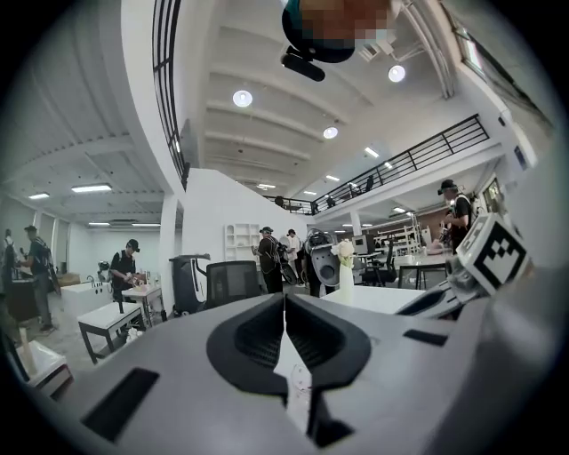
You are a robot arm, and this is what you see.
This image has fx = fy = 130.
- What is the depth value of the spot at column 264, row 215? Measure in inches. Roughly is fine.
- 171 in.
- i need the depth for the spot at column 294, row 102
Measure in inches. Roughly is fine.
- 165 in.
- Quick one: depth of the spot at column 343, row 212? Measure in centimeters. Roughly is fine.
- 578 cm.
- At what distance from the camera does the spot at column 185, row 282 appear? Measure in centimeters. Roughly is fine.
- 193 cm.
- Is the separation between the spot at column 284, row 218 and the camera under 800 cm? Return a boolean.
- True
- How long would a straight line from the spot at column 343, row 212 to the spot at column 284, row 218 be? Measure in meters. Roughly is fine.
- 2.86 m.
